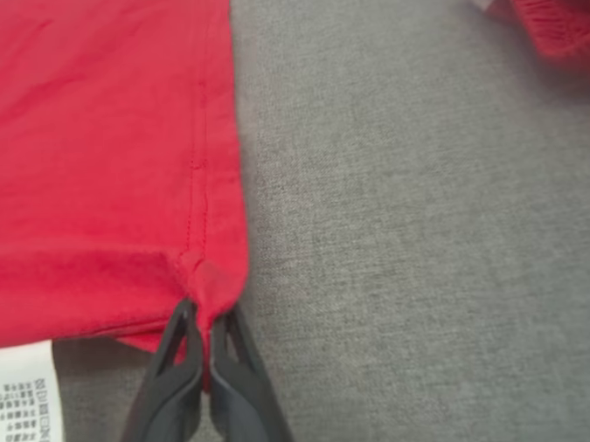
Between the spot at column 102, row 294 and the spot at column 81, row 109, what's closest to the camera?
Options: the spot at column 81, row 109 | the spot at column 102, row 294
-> the spot at column 102, row 294
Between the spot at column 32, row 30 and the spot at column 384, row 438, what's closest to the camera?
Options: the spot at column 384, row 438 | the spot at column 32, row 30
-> the spot at column 384, row 438
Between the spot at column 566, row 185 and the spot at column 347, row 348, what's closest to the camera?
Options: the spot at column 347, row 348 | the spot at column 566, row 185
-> the spot at column 347, row 348
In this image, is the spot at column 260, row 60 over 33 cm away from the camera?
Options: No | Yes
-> No
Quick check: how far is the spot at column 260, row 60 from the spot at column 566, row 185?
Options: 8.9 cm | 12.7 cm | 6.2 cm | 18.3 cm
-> 12.7 cm
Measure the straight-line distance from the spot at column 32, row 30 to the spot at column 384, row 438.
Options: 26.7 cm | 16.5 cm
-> 26.7 cm
